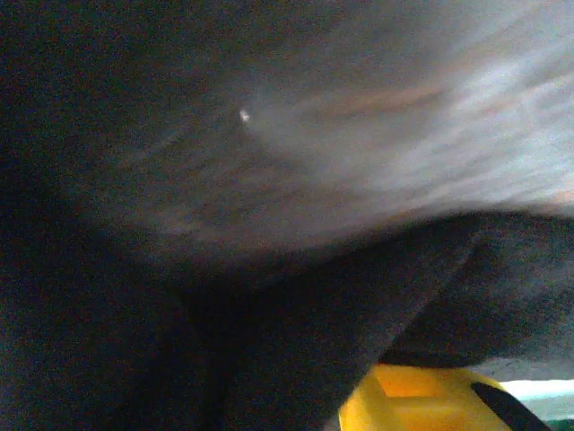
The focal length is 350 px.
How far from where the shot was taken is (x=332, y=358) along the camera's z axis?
0.069m
